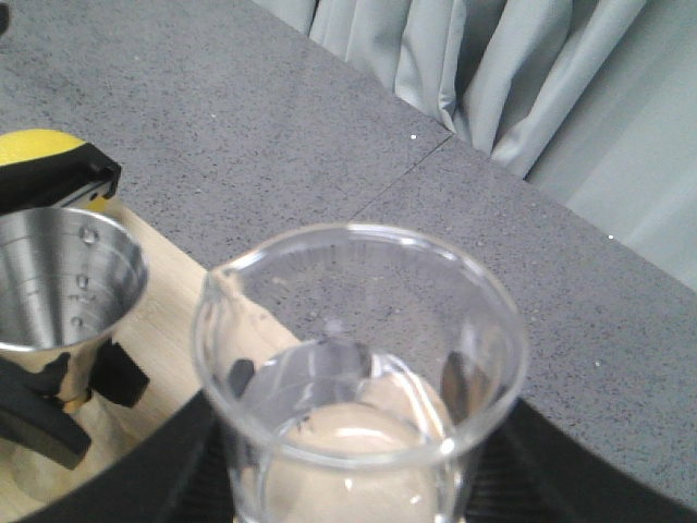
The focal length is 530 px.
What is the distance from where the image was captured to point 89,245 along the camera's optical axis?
0.15 meters

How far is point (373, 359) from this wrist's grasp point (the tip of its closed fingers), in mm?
22

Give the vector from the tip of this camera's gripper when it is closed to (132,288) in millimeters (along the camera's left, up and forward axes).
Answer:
(63, 21, 34)

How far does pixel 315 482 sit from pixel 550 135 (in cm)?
47.8

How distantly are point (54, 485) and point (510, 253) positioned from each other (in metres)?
0.36

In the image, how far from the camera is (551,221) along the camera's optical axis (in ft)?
1.66

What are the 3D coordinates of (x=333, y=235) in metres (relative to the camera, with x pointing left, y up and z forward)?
(0.003, 0.003, 0.095)

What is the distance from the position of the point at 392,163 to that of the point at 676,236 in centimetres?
26.6

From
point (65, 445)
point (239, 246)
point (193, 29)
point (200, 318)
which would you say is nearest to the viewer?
point (200, 318)

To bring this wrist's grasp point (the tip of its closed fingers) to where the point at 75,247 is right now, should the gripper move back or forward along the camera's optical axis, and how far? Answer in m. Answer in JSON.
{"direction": "forward", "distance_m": 0.038}

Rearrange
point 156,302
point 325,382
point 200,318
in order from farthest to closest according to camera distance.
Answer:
1. point 156,302
2. point 325,382
3. point 200,318

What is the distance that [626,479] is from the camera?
2.73 inches

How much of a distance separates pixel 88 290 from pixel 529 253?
38.5 cm

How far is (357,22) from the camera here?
550 mm

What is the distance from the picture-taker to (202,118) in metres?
0.45

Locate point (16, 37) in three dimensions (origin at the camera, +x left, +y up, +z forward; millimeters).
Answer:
(281, 178, 450)

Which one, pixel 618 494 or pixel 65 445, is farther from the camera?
pixel 65 445

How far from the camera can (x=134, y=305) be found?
0.14 m

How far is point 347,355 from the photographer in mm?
140

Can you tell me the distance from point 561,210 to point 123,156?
0.40 meters

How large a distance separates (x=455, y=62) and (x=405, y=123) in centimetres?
7.5

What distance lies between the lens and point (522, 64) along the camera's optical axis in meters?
0.47

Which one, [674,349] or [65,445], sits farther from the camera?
[674,349]

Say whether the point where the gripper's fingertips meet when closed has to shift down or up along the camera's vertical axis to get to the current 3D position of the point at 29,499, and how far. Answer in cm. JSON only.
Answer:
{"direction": "down", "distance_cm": 7.3}

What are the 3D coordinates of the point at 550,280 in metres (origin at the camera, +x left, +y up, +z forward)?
(-0.166, -0.026, 0.451)

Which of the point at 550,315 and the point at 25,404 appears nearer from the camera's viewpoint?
the point at 25,404

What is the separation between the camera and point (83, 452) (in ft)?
0.53
